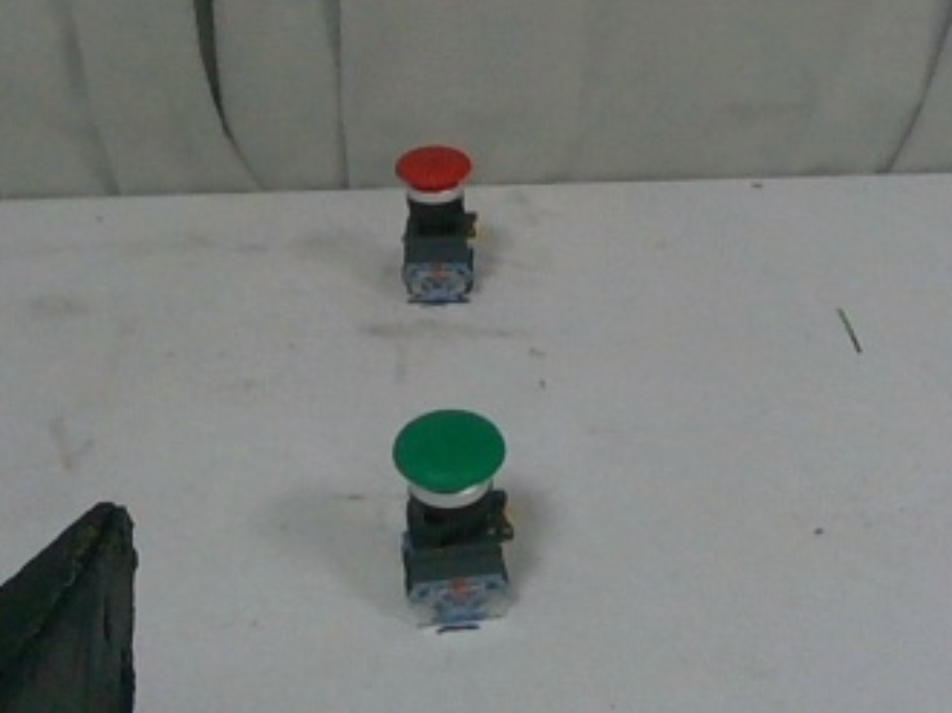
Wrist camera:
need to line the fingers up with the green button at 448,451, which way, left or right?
left
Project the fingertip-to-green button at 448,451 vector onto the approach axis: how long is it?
229 mm
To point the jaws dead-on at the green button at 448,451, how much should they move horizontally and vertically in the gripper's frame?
15 mm to the left / 186 mm down
